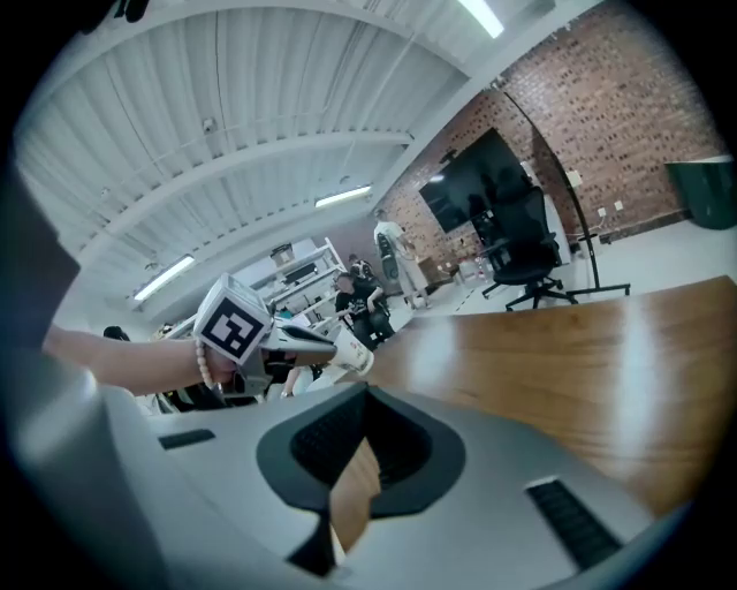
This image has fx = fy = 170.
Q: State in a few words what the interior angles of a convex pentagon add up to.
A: 540 degrees
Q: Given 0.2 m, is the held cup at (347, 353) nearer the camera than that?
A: No.
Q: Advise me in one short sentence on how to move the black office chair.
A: Hold it by the backrest and roll it gently along the floor on its casters.
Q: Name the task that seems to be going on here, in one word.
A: Grasping
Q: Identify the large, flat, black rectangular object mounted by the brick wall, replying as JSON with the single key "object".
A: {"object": "screen"}
